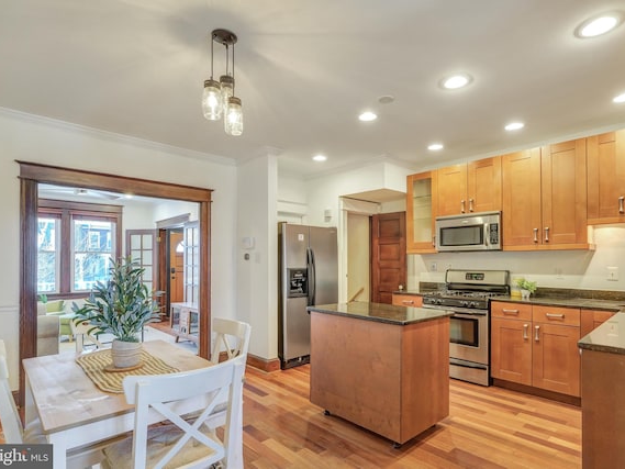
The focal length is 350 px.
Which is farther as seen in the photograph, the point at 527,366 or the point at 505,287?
the point at 505,287

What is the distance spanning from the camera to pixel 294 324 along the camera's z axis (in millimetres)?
4291

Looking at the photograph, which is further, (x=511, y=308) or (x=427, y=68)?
(x=511, y=308)

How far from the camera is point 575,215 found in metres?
3.25

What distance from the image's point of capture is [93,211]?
280 inches

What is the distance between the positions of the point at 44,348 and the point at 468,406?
15.1 ft

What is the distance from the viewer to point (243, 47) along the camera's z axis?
212 centimetres

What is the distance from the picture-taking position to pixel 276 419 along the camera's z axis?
2.89 m

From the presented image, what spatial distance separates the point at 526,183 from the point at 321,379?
2.81 meters

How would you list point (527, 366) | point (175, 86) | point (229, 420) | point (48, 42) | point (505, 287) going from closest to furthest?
1. point (229, 420)
2. point (48, 42)
3. point (175, 86)
4. point (527, 366)
5. point (505, 287)

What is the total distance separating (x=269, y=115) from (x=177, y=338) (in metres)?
4.57

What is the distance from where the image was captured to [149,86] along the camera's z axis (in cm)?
262

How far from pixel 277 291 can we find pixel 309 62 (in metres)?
2.70

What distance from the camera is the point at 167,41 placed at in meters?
2.08

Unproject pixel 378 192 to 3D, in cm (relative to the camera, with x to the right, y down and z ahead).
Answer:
(88, -55, 466)

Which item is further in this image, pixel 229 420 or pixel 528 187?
pixel 528 187

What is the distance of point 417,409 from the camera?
8.00 ft

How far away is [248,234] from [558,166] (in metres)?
3.45

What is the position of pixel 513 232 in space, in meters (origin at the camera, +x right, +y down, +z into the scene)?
(2.13, -0.02, 3.65)

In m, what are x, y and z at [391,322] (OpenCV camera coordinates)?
(0.54, 0.59, 2.36)

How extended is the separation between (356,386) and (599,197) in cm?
275

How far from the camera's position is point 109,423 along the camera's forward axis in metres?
1.41

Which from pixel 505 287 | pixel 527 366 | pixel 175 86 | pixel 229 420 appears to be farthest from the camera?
pixel 505 287
